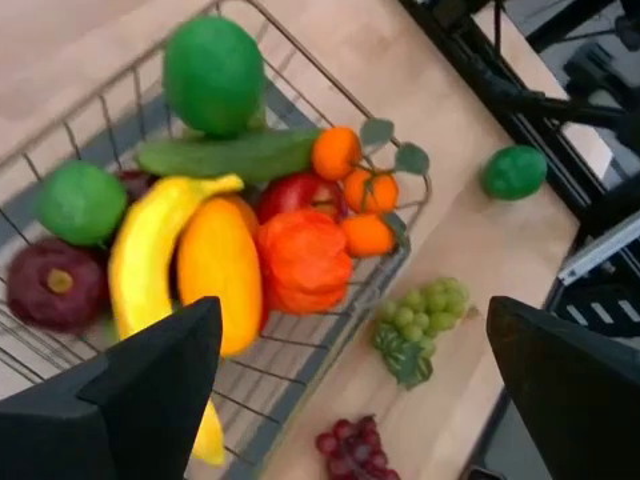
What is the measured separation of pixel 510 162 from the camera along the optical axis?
52.6cm

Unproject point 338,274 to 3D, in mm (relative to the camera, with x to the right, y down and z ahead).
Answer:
(12, 23, 293)

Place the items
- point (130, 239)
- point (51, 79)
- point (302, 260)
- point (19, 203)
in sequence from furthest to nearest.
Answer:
point (51, 79) > point (19, 203) > point (302, 260) > point (130, 239)

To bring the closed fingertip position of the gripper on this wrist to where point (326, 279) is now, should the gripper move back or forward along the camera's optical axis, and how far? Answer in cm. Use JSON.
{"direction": "forward", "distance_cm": 18.0}

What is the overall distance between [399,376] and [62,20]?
0.436m

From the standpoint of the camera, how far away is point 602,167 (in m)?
0.705

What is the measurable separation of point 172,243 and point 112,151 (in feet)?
0.505

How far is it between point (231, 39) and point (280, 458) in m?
0.333

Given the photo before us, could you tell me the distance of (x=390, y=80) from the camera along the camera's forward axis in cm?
54.1

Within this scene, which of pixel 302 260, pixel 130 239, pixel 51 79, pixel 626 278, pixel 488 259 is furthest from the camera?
pixel 626 278

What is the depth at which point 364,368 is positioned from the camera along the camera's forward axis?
1.410 feet

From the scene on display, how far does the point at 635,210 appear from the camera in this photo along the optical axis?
582 mm

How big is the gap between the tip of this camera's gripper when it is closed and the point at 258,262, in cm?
19.2

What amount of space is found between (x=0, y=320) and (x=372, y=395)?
323 millimetres

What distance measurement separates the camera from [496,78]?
599mm

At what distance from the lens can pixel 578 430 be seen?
0.075 m

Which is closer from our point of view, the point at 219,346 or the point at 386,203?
the point at 219,346

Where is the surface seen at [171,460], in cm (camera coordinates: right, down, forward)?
(-2.8, 4.1, 7.9)

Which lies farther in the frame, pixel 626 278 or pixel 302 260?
pixel 626 278

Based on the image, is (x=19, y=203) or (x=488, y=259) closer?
(x=19, y=203)

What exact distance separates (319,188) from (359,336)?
0.164 meters

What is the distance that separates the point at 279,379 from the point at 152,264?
0.182 m

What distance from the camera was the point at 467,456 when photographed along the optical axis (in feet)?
1.508

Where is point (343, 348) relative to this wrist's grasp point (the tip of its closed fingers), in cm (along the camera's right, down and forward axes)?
(1.4, 8.6, 31.3)

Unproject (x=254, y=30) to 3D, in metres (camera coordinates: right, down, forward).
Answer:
(-0.072, -0.227, 0.466)

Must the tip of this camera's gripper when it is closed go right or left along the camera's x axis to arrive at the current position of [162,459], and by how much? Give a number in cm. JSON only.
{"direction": "left", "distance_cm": 3.7}

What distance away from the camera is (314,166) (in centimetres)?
35.0
